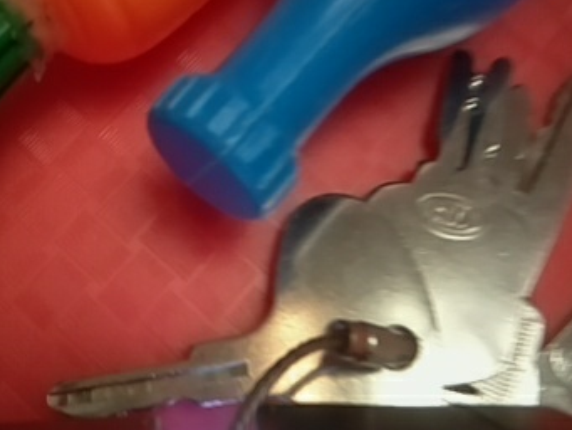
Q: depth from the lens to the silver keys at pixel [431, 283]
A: It's about 7.8 cm away.
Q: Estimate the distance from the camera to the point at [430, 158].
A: It's about 8.7 cm away.
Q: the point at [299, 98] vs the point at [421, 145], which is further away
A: Probably the point at [421, 145].
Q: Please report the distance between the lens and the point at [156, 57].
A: The point at [156, 57] sits about 8.3 cm away.
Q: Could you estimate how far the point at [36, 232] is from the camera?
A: Roughly 7.4 cm from the viewpoint.
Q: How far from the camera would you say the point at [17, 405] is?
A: About 6.8 cm.
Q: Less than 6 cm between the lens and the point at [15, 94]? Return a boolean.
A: False
